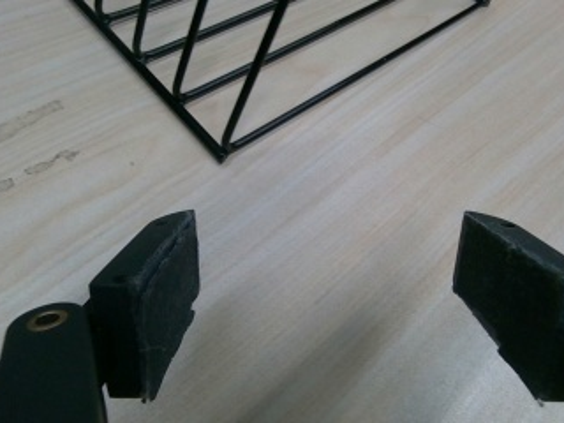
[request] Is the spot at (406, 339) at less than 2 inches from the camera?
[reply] no
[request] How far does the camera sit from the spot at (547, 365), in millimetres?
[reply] Approximately 68 millimetres.
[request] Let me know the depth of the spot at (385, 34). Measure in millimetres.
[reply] 199 millimetres from the camera.
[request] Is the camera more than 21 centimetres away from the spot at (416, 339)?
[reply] no
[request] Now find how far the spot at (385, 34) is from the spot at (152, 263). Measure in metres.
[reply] Around 0.181 metres.
